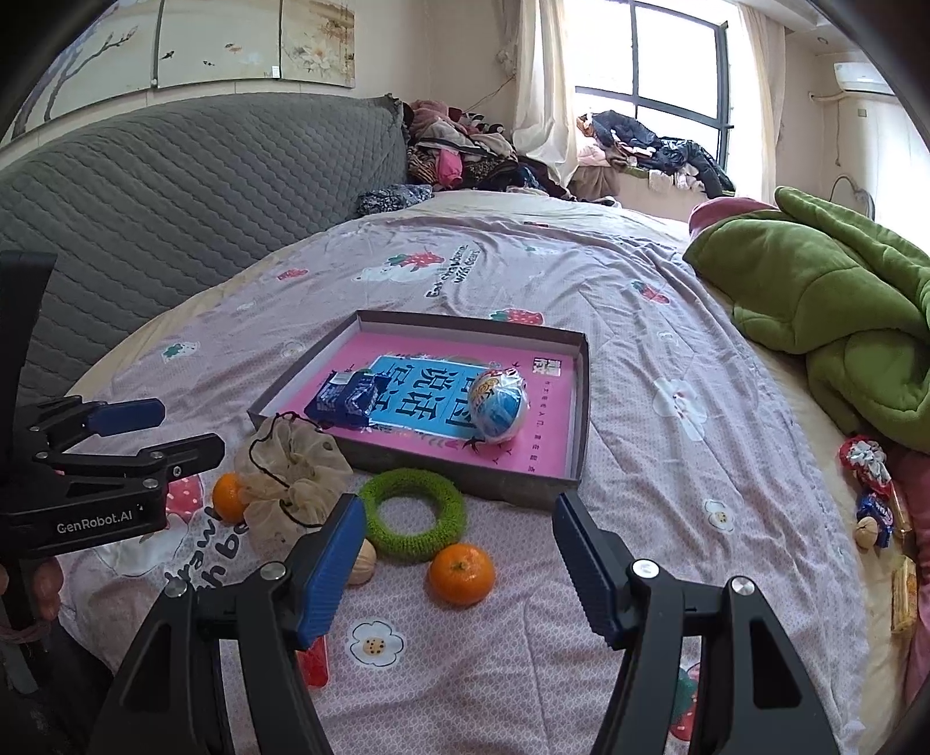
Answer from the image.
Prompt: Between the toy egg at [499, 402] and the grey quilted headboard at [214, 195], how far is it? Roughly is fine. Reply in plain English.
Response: Straight-line distance, the grey quilted headboard at [214, 195] to the toy egg at [499, 402]: 0.96 metres.

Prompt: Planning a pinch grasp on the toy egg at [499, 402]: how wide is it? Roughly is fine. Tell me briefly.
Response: Edge to edge, the toy egg at [499, 402] spans 0.05 metres.

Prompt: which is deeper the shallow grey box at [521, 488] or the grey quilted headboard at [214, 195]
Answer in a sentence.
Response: Between the shallow grey box at [521, 488] and the grey quilted headboard at [214, 195], the greater distance from the camera belongs to the grey quilted headboard.

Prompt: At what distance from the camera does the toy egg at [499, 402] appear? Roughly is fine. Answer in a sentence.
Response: The camera is separated from the toy egg at [499, 402] by 0.27 metres.

